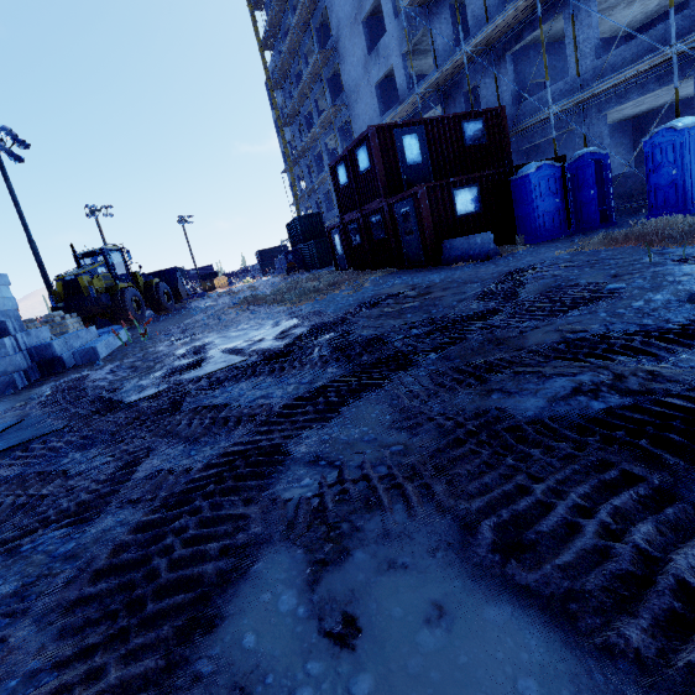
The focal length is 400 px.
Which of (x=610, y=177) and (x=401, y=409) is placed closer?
(x=401, y=409)

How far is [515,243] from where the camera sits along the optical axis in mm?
13824

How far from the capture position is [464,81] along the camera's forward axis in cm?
1970

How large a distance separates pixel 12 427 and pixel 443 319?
6247mm

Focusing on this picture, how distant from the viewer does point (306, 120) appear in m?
41.3

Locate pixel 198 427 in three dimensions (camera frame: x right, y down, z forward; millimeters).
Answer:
(-1479, 786, 3934)

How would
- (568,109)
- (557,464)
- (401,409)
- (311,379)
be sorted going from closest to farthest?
(557,464) < (401,409) < (311,379) < (568,109)

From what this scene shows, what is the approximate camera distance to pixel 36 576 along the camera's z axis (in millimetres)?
2073

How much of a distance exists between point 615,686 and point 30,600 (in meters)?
2.41

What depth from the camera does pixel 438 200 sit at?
12.5 m

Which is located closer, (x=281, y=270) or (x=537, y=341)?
(x=537, y=341)

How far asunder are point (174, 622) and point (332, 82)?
40.9 meters

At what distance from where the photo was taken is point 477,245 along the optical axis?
11372 mm

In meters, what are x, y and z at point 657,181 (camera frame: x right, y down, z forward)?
(8.54, -4.60, 10.88)

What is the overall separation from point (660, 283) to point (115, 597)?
5875 mm

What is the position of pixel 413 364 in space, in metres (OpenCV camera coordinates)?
(0.70, 0.17, 4.18)

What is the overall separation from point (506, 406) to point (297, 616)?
191 cm

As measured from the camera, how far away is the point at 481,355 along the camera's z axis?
13.5 ft

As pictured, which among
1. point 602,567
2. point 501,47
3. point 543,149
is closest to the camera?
point 602,567

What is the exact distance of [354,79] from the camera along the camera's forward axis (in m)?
29.5

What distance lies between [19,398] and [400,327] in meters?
7.35

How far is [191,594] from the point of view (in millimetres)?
1702

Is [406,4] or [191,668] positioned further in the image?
[406,4]
